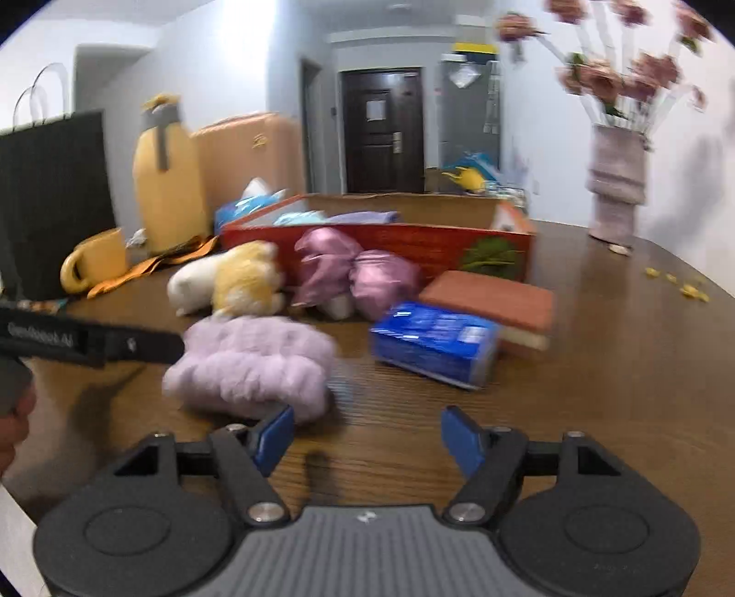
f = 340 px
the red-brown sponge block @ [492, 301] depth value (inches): 10
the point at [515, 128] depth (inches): 81
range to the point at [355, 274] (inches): 11
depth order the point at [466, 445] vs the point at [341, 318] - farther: point at [341, 318]
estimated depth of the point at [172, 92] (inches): 91
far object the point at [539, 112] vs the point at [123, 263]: point at [539, 112]
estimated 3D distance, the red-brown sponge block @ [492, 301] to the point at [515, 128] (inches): 100
